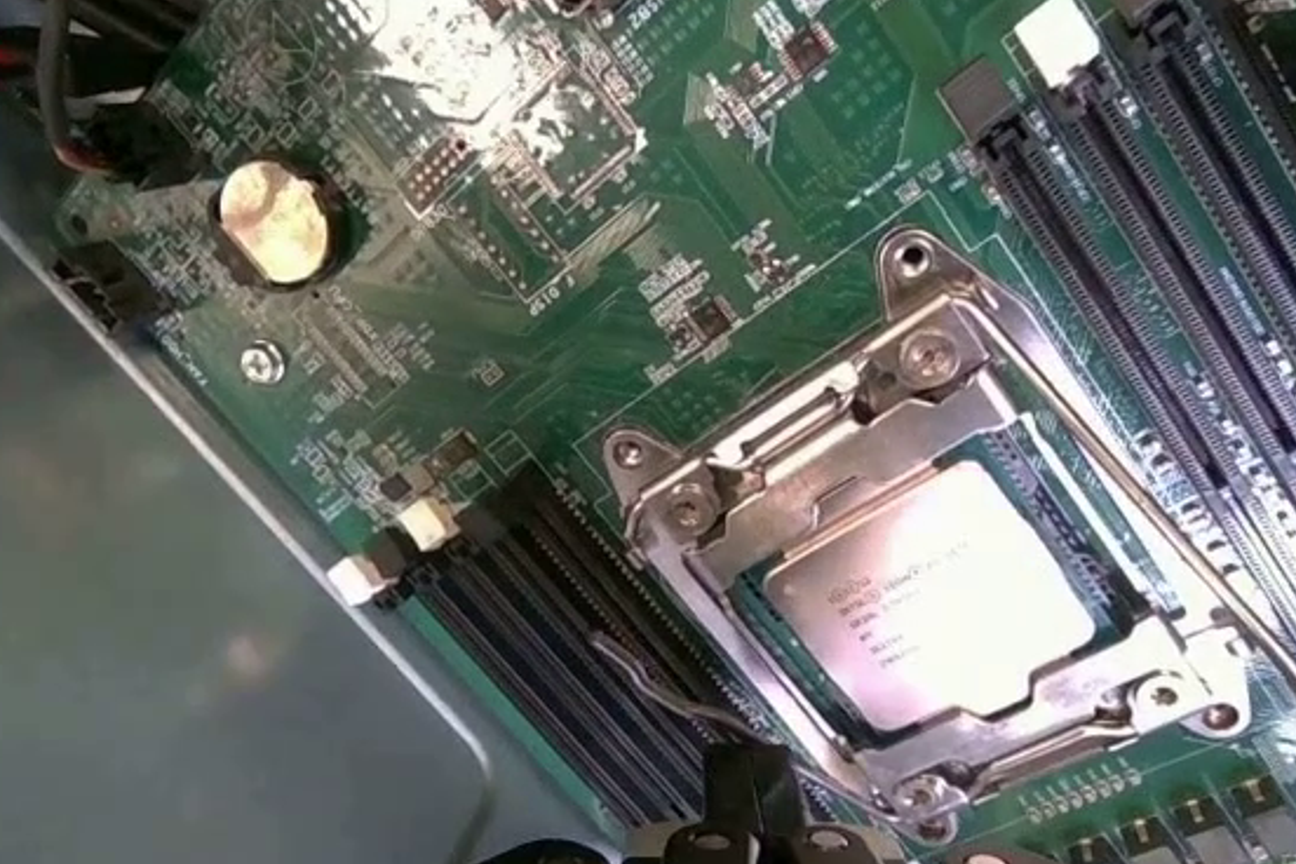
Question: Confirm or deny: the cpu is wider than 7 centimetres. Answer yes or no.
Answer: No

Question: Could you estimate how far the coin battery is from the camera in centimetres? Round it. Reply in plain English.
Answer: That's 15 centimetres.

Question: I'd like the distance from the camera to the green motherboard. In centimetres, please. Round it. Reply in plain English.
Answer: Somewhere near 14 centimetres.

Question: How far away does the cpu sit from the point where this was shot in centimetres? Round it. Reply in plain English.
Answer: 15 centimetres or so.

